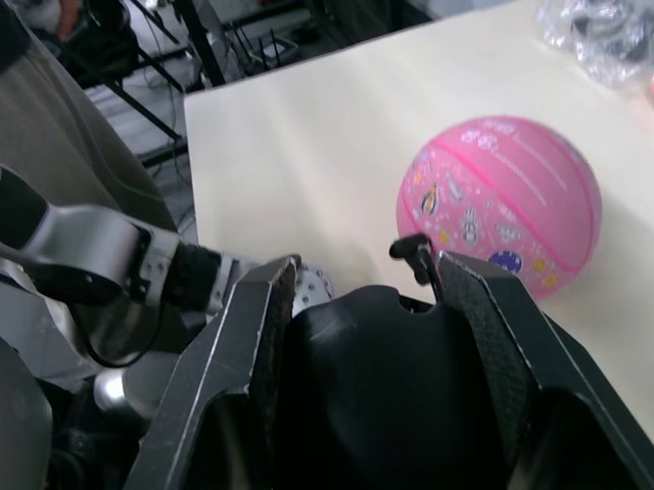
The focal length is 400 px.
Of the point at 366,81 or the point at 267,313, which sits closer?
the point at 267,313

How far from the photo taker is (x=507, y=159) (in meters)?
0.31

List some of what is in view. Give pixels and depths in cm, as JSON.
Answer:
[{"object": "handle", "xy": [383, 388], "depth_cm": 7.2}]

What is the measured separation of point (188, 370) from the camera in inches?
2.40

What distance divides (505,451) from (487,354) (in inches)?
0.63

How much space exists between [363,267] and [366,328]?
1.283 ft

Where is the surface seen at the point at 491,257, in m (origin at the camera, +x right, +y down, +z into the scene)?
(0.127, 0.013, 0.310)

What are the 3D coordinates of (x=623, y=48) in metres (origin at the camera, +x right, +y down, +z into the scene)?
(0.426, -0.277, 0.568)

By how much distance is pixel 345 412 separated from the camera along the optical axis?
0.07m

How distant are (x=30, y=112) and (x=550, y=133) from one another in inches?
29.12

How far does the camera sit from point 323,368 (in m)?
0.07

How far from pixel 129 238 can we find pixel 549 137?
35.3 centimetres

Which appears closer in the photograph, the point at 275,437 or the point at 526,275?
the point at 275,437

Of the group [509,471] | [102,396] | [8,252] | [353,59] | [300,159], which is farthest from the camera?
[353,59]

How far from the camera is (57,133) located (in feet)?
2.25

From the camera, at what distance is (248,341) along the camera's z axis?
0.07 m

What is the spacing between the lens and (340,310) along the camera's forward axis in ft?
0.28

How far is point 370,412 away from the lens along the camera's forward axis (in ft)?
0.23
